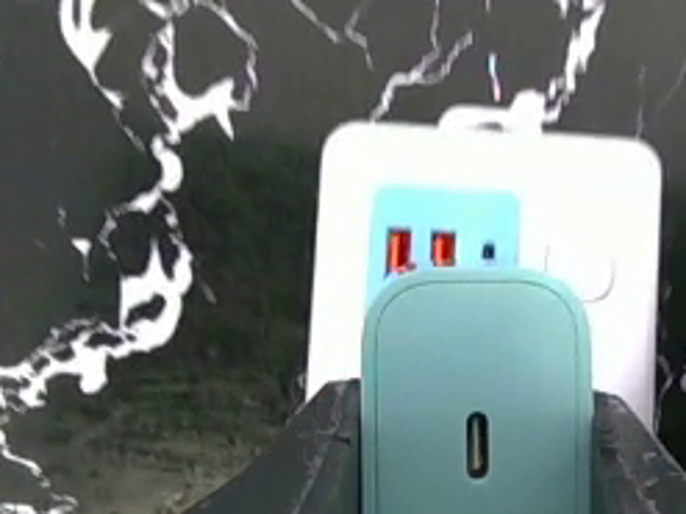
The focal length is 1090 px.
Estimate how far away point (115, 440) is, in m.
0.265
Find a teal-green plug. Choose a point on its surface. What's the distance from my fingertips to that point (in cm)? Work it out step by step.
Where the fingertips would meet: at (484, 428), depth ≈ 14.9 cm
Teal-green plug: at (479, 354), depth ≈ 12.8 cm
Ahead = object depth − fingertip depth = 12.8 − 14.9 = -2.1 cm
Right of the fingertips ≈ 0.0 cm
Down from the fingertips ≈ -1.2 cm
Distance = √(ahead² + right² + down²) = √((-2.1)² + 0.0² + (-1.2)²) = 2.4 cm
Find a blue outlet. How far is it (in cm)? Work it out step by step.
Pixel: (423, 223)
Edges: (370, 245), (517, 245)
Size in the image = 517 − 370 = 147 px
True size ≈ 3.4 cm
Depth = focal length × true size / size in the image = 1090 × 3.4 / 147 = 25.2 cm
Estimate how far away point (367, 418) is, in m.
0.127
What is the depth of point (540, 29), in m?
0.284
